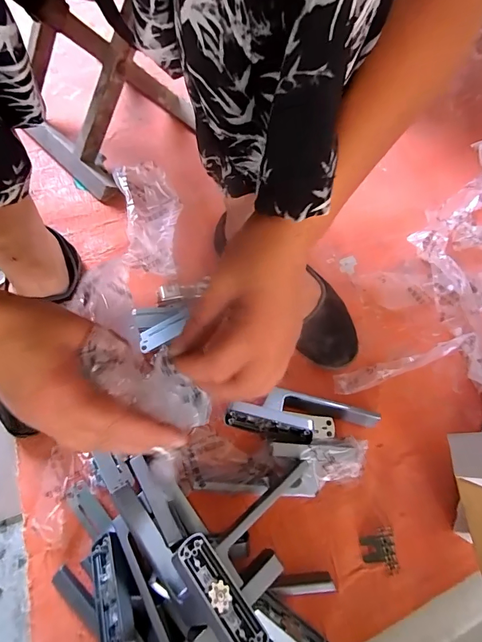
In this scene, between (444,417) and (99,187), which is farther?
(99,187)

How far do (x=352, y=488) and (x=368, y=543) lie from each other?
5.5 cm

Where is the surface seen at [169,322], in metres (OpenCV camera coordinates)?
(-0.093, 0.002, 0.492)

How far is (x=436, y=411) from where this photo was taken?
1.578 ft

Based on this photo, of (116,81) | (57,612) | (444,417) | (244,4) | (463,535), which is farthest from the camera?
(116,81)

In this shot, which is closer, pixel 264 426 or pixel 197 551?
pixel 197 551

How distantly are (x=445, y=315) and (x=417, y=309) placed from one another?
0.120 ft

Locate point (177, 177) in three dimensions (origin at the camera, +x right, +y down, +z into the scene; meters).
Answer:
(-0.105, -0.238, 0.625)

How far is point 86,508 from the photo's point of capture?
40.4cm

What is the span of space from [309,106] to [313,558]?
1.365 ft

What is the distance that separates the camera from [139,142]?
649 millimetres

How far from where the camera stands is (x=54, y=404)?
0.230 meters

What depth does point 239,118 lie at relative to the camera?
0.841ft

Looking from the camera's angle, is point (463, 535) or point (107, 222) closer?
point (463, 535)

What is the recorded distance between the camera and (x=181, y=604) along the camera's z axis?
0.327 meters

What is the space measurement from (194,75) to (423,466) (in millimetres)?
461

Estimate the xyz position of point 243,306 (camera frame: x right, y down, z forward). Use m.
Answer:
(0.001, -0.009, 0.229)

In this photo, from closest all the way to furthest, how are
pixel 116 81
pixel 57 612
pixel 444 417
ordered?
1. pixel 57 612
2. pixel 444 417
3. pixel 116 81

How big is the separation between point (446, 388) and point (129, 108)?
0.687 m

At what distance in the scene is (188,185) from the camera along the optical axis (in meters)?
0.618

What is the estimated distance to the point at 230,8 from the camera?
0.191m

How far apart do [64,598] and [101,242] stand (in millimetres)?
432

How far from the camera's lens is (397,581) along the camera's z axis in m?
0.395
